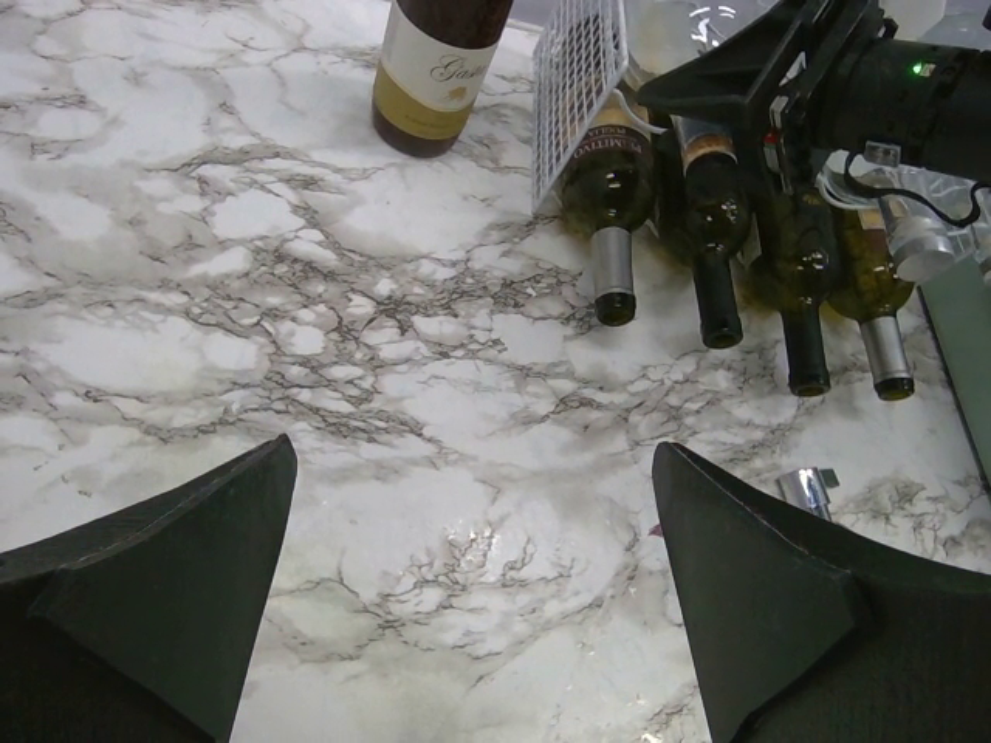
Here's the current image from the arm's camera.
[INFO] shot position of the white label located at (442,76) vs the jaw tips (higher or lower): higher
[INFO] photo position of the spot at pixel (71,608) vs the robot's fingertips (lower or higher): lower
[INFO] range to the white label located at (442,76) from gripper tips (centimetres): 34.5
